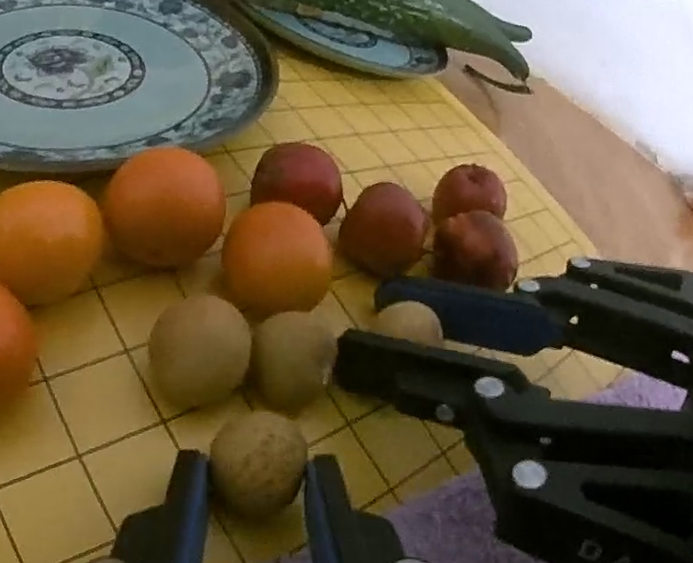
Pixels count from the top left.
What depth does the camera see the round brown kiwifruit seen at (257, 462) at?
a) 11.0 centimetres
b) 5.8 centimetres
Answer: a
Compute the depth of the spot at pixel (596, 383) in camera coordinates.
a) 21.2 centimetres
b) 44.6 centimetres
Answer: a
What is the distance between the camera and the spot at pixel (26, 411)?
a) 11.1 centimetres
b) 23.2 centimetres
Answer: a
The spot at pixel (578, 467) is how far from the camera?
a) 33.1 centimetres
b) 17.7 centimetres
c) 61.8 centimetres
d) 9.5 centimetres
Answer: d
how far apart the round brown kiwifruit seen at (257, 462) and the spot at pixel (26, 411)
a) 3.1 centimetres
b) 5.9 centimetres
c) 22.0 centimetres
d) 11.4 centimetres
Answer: b
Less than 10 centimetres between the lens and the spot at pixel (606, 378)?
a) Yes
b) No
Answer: b
